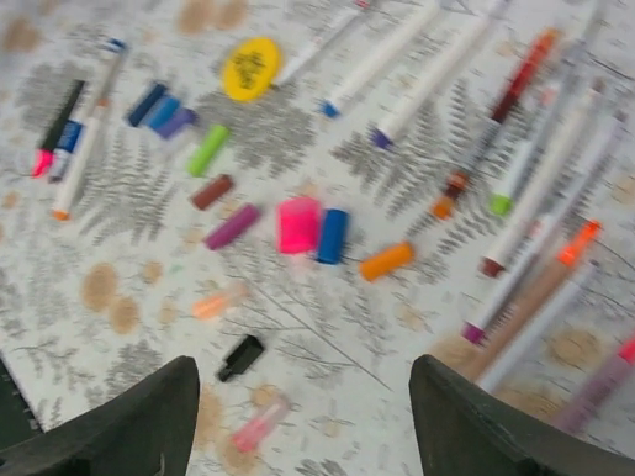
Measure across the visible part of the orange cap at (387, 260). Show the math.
Actual size ≈ 3.3 cm
Endpoints: (360, 275), (414, 247)
Apparent size = sqrt((414 - 360)^2 + (275 - 247)^2) = 61 px
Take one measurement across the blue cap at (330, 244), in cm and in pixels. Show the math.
Actual size ≈ 3.4 cm
Endpoints: (327, 264), (337, 208)
Apparent size = sqrt((337 - 327)^2 + (264 - 208)^2) = 57 px
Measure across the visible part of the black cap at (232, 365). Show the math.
Actual size ≈ 3.7 cm
Endpoints: (218, 380), (259, 339)
Apparent size = sqrt((259 - 218)^2 + (380 - 339)^2) = 58 px
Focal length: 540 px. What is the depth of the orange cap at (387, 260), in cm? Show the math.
Distance from the camera = focal length * actual size / apparent size = 540 * 3.3 / 61 = 29.2 cm
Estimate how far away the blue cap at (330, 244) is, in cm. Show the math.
Distance from the camera = focal length * actual size / apparent size = 540 * 3.4 / 57 = 32.2 cm
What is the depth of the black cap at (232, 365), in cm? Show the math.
Distance from the camera = focal length * actual size / apparent size = 540 * 3.7 / 58 = 34.4 cm
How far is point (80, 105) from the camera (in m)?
0.470
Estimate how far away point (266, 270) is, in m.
0.346
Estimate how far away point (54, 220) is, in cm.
47.1
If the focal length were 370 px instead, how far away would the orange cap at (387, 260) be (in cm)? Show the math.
Distance from the camera = focal length * actual size / apparent size = 370 * 3.3 / 61 = 20.0 cm
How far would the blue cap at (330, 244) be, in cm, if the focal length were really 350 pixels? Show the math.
Distance from the camera = focal length * actual size / apparent size = 350 * 3.4 / 57 = 20.9 cm
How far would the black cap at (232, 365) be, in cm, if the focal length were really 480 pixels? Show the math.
Distance from the camera = focal length * actual size / apparent size = 480 * 3.7 / 58 = 30.6 cm
